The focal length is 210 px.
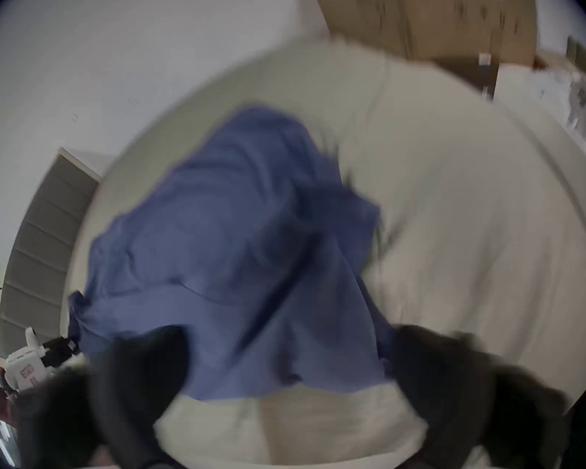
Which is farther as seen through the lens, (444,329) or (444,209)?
(444,209)

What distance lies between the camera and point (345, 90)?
278 mm

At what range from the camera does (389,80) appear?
258mm

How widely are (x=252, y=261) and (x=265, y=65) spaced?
0.608 m

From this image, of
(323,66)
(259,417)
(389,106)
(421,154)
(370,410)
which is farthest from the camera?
(323,66)

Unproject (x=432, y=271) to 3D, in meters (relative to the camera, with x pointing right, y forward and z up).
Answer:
(0.107, 0.135, -0.028)

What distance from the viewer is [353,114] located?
0.243m

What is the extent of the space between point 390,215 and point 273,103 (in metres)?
0.301

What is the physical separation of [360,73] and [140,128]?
1.058m

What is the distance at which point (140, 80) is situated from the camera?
0.583m

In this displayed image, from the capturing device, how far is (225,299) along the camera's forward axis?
19.3 centimetres

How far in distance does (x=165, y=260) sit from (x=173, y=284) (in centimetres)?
4.4

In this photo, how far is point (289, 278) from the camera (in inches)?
7.23

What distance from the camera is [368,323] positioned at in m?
0.139

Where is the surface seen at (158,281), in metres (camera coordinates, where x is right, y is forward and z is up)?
(-0.188, 0.246, -0.065)

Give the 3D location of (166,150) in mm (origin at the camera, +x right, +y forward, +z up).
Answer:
(-321, 437, 215)

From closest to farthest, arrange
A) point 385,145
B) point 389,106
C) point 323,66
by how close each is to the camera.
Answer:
point 385,145
point 389,106
point 323,66

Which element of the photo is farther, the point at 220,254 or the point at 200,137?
the point at 200,137

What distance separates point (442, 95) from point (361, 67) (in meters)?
0.181

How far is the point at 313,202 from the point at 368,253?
81 millimetres

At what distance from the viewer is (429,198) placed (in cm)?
15.9

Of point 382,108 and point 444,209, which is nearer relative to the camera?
point 444,209

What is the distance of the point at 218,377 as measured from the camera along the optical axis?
6.53 inches
